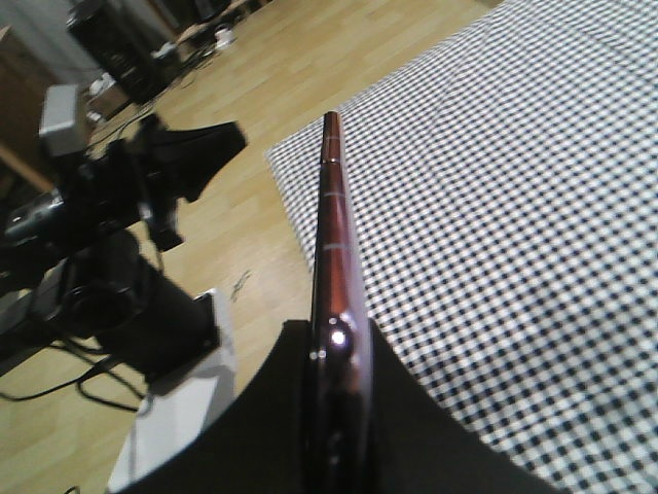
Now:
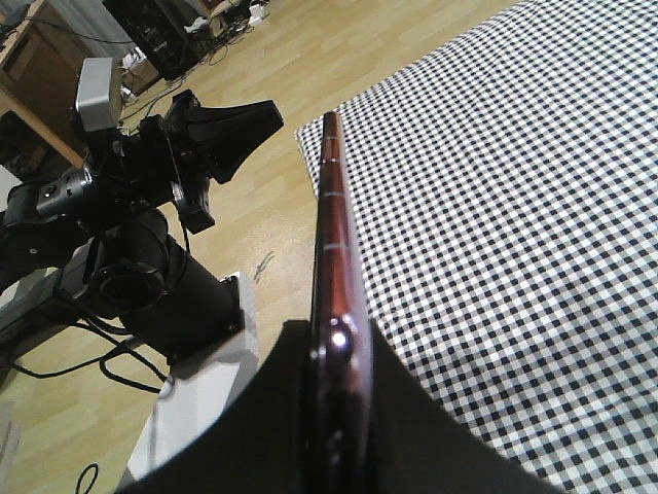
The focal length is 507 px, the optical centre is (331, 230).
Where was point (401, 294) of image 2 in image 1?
[383, 301]
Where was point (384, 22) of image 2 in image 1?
[349, 42]
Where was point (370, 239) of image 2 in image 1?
hidden
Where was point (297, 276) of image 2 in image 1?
[276, 293]
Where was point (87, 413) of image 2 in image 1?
[65, 446]
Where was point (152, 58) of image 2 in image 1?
[121, 83]
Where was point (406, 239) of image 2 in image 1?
[384, 247]
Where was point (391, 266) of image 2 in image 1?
[373, 273]
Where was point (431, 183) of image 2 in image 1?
[404, 193]
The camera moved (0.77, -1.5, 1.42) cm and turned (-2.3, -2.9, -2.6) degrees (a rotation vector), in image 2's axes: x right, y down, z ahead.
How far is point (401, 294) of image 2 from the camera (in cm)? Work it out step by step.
In image 1: (383, 301)
Lens distortion: small
With the camera's turn undone = (383, 301) rotated by (2.3, 2.9, 2.6) degrees = (406, 284)
Disparity in y = 284 - 294 = -10 px
Pixels from centre = 284 - 230 = 54 px
Depth = (focal length · move down - pixels from centre · move ahead) / disparity = (507 · (-1.5) - 54 · 1.42) / (-10) = (-760.5 - 76.68) / (-10) = -837.18 / (-10) = 83.7 cm
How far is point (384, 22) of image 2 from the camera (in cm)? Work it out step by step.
In image 1: (349, 42)
Lens distortion: small
With the camera's turn undone = (349, 42) rotated by (2.3, 2.9, 2.6) degrees = (384, 19)
Disparity in y = 19 - 22 = -3 px, too small to triangulate
Depth ≈ 256.6 cm
